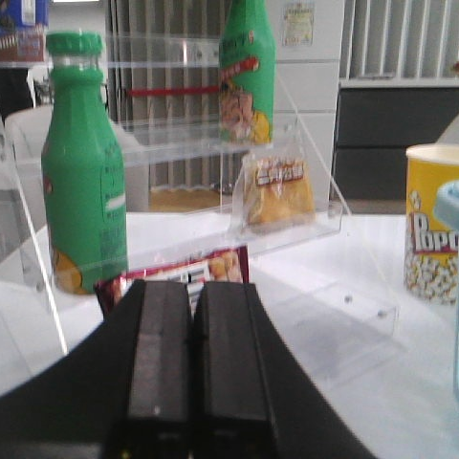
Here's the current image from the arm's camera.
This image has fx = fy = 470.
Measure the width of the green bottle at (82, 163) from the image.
2.5 inches
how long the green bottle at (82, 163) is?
7.9 inches
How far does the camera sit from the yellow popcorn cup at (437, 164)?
20.9 inches
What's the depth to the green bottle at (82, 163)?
14.2 inches
